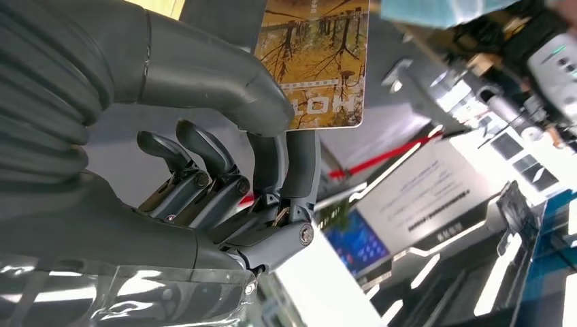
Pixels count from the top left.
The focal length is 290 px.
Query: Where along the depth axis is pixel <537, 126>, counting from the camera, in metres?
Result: 1.526 m
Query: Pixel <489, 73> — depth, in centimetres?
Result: 165.7 cm
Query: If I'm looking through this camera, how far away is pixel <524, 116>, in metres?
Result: 1.558 m
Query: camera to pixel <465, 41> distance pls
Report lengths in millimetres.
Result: 1683 mm
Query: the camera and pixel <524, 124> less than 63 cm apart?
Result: no
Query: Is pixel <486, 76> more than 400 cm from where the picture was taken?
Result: no
